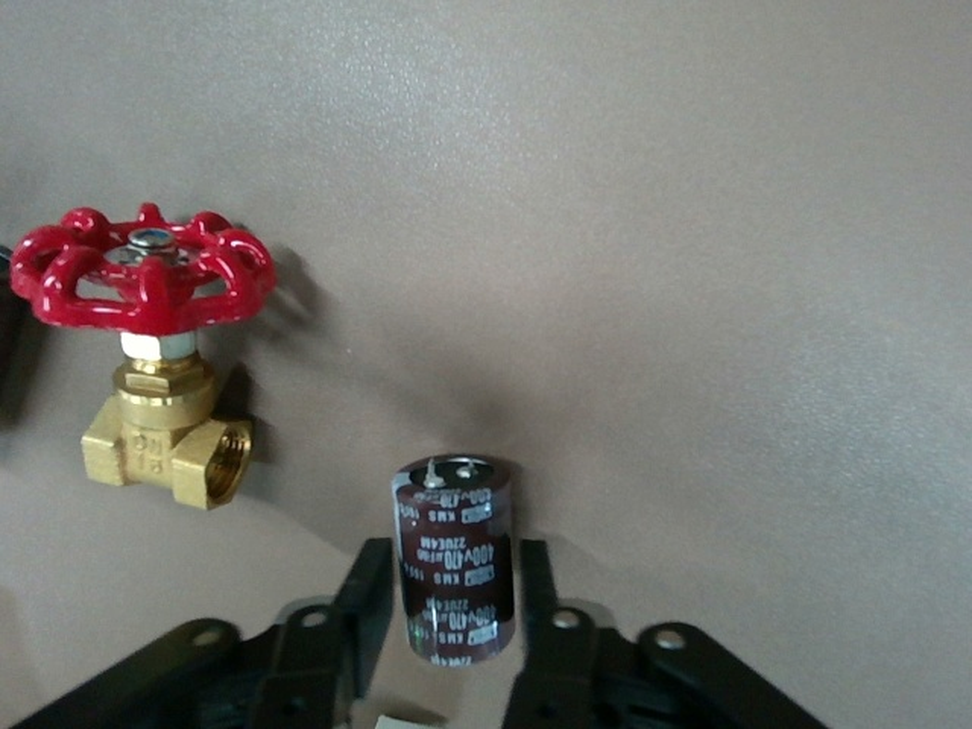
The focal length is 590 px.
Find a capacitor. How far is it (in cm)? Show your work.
Location: (451, 518)
Opposite edges: (450, 454), (458, 667)
Size in the image = √((458 − 450)² + (667 − 454)²) = 213 px
Physical size ≈ 5.3 cm
Distance from the camera = focal length × physical size / size in the image = 590 × 5.3 / 213 = 14.7 cm
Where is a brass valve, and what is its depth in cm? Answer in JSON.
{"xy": [154, 381], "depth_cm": 14.1}
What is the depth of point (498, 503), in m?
0.145
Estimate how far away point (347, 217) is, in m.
0.154
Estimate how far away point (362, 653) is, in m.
0.126
